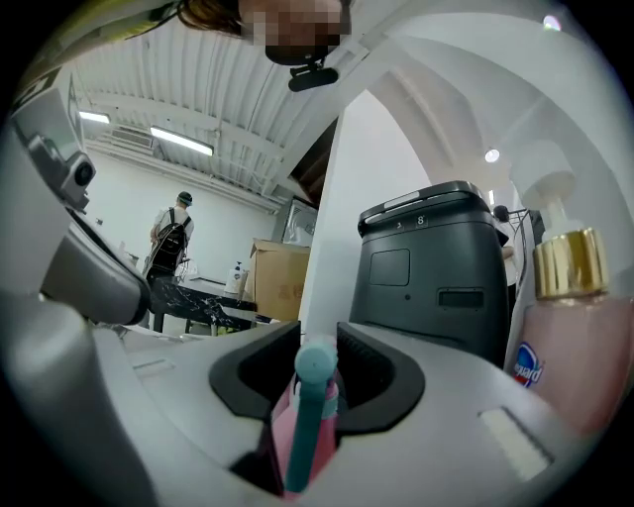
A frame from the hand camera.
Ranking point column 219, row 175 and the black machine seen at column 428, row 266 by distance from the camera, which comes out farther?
point column 219, row 175

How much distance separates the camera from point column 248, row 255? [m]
2.94 m

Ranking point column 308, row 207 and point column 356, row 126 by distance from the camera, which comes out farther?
point column 308, row 207

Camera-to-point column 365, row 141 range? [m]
1.16 m

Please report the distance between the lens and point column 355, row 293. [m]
0.60 m

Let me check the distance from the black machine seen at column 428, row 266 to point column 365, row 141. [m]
1.31 m

